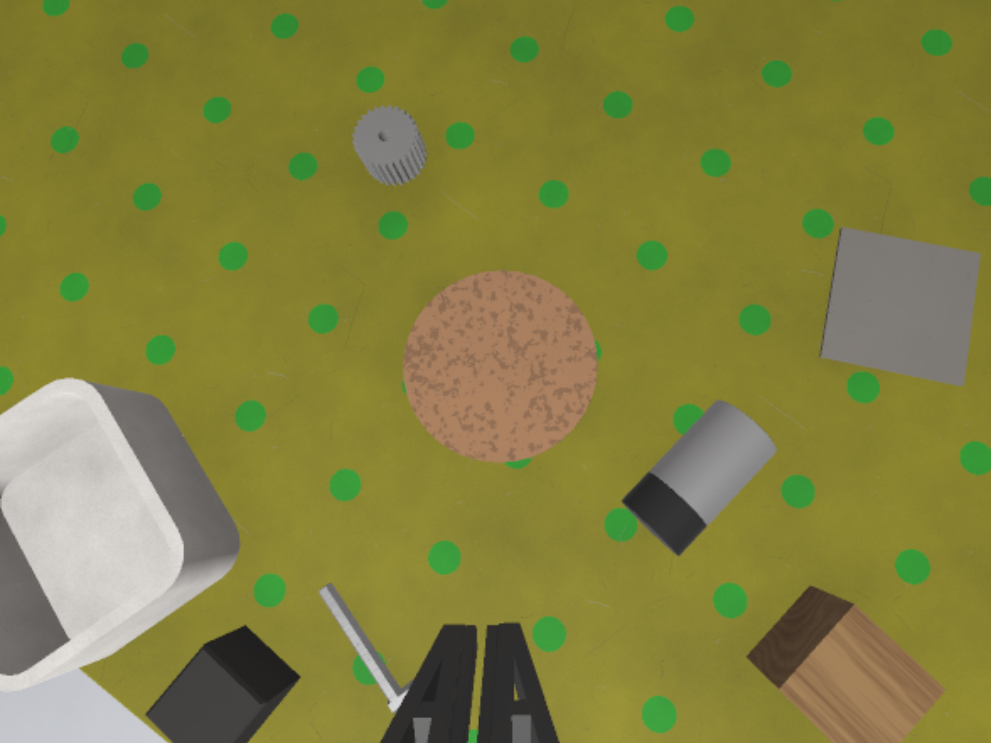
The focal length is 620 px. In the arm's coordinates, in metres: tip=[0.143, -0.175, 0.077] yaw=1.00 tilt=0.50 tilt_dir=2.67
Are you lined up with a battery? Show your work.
Battery: pixel (700, 475)
Where the gripper would land: (530, 546)
Error right in the image ~ 0.071 m
Error up in the image ~ 0.030 m
Image right, in the arm's axes = (cos(yaw), sin(yaw)) = (cos(1.00), sin(1.00)) = (0.540, 0.841)
Image up, in the arm's axes = (-sin(yaw), cos(yaw)) = (-0.841, 0.540)
Move = error right * image right + error up * image up = 0.071 * (0.540, 0.841) + 0.030 * (-0.841, 0.540) = (0.013, 0.076) m
Goal = tip + move = (0.143, -0.175) + (0.013, 0.076) = (0.156, -0.099) m
Length of the move = sqrt(0.013**2 + 0.076**2) = 0.077 m
Lined up (within 0.02 m)? 0.077 >= 0.02, so no
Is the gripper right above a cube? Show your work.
Cube: pixel (223, 698)
Where the gripper would land: (530, 546)
Error right in the image ~ -0.120 m
Error up in the image ~ -0.053 m
Image right, in the arm's axes = (cos(yaw), sin(yaw)) = (cos(1.00), sin(1.00)) = (0.540, 0.841)
Image up, in the arm's axes = (-sin(yaw), cos(yaw)) = (-0.841, 0.540)
Move = error right * image right + error up * image up = -0.120 * (0.540, 0.841) + (-0.053) * (-0.841, 0.540) = (-0.020, -0.130) m
Goal = tip + move = (0.143, -0.175) + (-0.020, -0.130) = (0.123, -0.305) m
Length of the move = sqrt((-0.020)**2 + (-0.130)**2) = 0.132 m
Lined up (within 0.02 m)? 0.132 >= 0.02, so no
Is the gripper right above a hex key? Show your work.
Hex key: pixel (364, 647)
Where the gripper would land: (530, 546)
Error right in the image ~ -0.073 m
Error up in the image ~ -0.041 m
Image right, in the arm's axes = (cos(yaw), sin(yaw)) = (cos(1.00), sin(1.00)) = (0.540, 0.841)
Image up, in the arm's axes = (-sin(yaw), cos(yaw)) = (-0.841, 0.540)
Move = error right * image right + error up * image up = -0.073 * (0.540, 0.841) + (-0.041) * (-0.841, 0.540) = (-0.005, -0.084) m
Goal = tip + move = (0.143, -0.175) + (-0.005, -0.084) = (0.138, -0.259) m
Length of the move = sqrt((-0.005)**2 + (-0.084)**2) = 0.084 m
Lined up (within 0.02 m)? 0.084 >= 0.02, so no
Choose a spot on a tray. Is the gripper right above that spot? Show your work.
Tray: pixel (98, 526)
Where the gripper would land: (530, 546)
Error right in the image ~ -0.201 m
Error up in the image ~ 0.012 m
Image right, in the arm's axes = (cos(yaw), sin(yaw)) = (cos(1.00), sin(1.00)) = (0.540, 0.841)
Image up, in the arm's axes = (-sin(yaw), cos(yaw)) = (-0.841, 0.540)
Move = error right * image right + error up * image up = -0.201 * (0.540, 0.841) + 0.012 * (-0.841, 0.540) = (-0.119, -0.163) m
Goal = tip + move = (0.143, -0.175) + (-0.119, -0.163) = (0.024, -0.338) m
Length of the move = sqrt((-0.119)**2 + (-0.163)**2) = 0.202 m
Lined up (within 0.02 m)? 0.202 >= 0.02, so no
